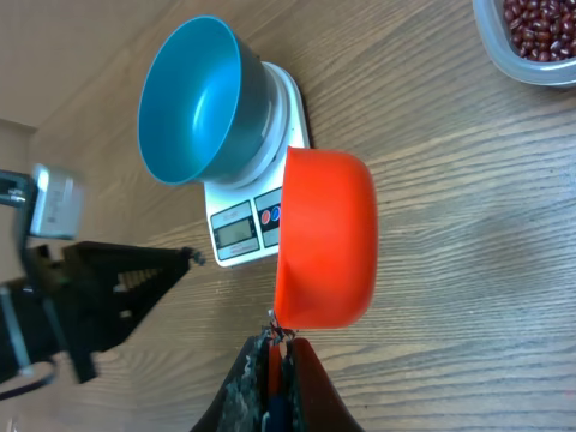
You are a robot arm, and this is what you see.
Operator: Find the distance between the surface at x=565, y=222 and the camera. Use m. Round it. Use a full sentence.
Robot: The z-distance from the camera to the surface at x=565, y=222 is 0.26 m.
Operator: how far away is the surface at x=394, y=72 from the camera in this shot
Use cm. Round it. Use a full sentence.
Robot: The camera is separated from the surface at x=394, y=72 by 35 cm.
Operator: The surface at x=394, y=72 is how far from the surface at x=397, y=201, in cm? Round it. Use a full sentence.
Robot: The estimated distance from the surface at x=394, y=72 to the surface at x=397, y=201 is 12 cm.
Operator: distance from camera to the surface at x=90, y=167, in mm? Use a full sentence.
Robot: In this image, the depth of the surface at x=90, y=167 is roughly 737 mm.
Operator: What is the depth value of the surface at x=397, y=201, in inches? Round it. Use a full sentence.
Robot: The surface at x=397, y=201 sits 13 in from the camera.
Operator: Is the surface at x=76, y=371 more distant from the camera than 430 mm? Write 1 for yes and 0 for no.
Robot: 0
